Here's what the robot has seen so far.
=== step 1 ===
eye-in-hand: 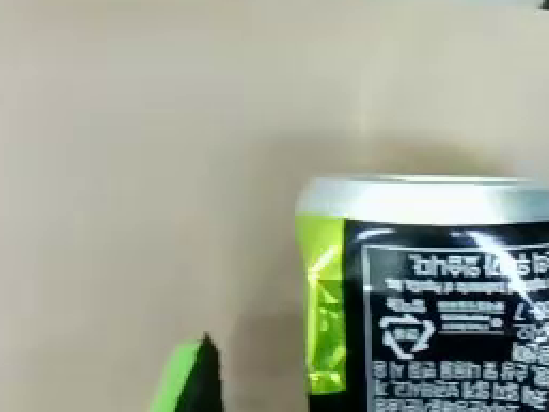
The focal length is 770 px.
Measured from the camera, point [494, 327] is 12.1 centimeters away.
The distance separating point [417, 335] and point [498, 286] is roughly 1.5 centimeters.
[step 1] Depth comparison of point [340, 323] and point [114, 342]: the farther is point [114, 342].
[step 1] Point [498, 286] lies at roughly 12.0 centimeters from the camera.
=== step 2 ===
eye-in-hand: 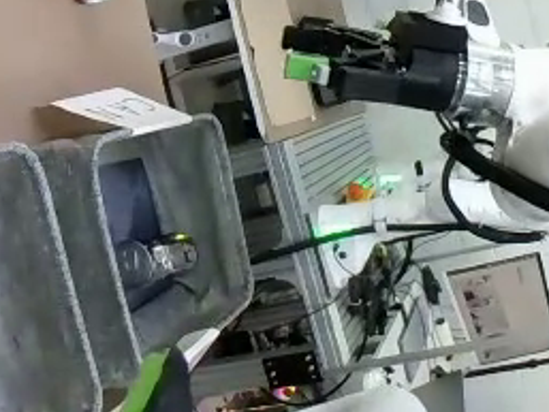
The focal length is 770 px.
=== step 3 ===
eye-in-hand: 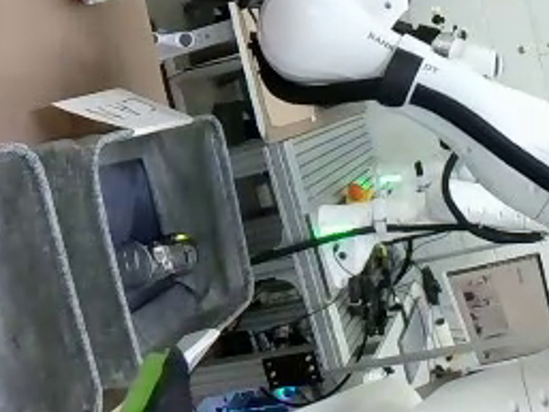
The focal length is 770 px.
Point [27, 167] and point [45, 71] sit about 20.8 centimeters from each other.
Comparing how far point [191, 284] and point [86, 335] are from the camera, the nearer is point [86, 335].
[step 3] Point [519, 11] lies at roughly 263.2 centimeters from the camera.
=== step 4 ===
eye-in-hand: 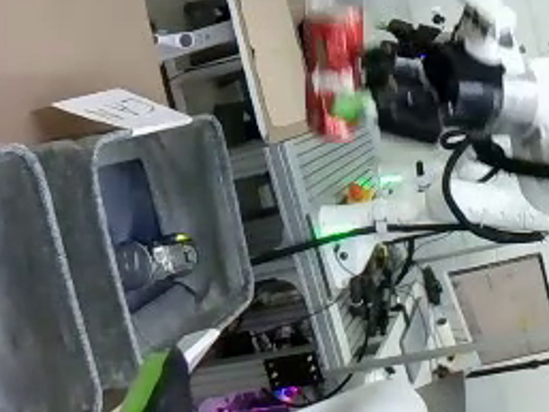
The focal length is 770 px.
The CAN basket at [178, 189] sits 83.9 centimeters from the camera.
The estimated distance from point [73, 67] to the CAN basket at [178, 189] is 17.6 centimeters.
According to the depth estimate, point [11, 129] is 65.4 centimeters from the camera.
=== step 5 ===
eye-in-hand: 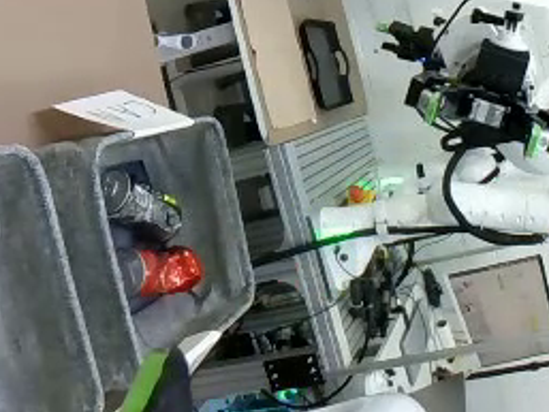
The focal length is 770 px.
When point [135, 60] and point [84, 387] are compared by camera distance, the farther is point [135, 60].
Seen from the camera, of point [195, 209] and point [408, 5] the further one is point [408, 5].
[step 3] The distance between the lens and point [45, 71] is 71.5 centimeters.
